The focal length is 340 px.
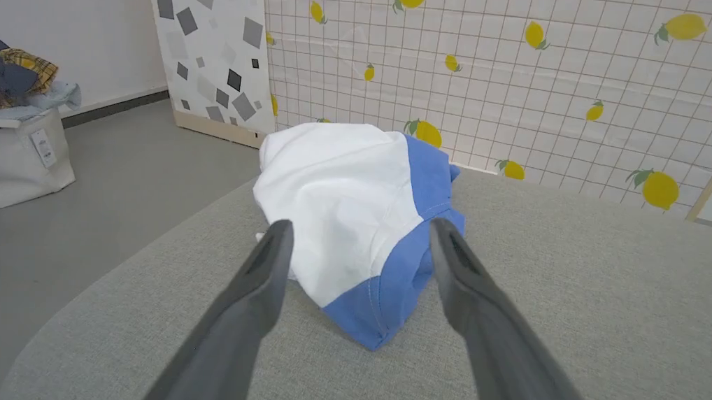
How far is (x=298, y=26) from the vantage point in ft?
3.54

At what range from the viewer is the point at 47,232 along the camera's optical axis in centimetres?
94.8

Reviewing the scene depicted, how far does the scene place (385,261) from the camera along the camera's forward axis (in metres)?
0.24

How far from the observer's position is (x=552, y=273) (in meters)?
0.32

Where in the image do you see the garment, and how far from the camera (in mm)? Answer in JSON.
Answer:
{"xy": [349, 197], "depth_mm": 277}

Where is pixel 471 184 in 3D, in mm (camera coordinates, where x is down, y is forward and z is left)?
(-20, 464, -153)

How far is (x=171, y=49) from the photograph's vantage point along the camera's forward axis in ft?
4.38

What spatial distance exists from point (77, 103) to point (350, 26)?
3.158ft

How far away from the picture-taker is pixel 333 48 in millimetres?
1062

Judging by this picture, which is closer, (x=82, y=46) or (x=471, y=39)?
(x=471, y=39)

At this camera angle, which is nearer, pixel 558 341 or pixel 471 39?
pixel 558 341

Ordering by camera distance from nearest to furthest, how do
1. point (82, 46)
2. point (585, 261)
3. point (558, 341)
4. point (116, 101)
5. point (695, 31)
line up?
point (558, 341)
point (585, 261)
point (695, 31)
point (82, 46)
point (116, 101)

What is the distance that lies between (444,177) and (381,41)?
31.03 inches

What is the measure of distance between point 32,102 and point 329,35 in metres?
0.94

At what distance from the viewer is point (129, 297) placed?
280mm

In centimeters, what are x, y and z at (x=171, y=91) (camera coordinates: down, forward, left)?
(-47.0, 146.6, 79.9)

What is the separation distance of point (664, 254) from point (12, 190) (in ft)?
5.08

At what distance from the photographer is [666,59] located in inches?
28.99
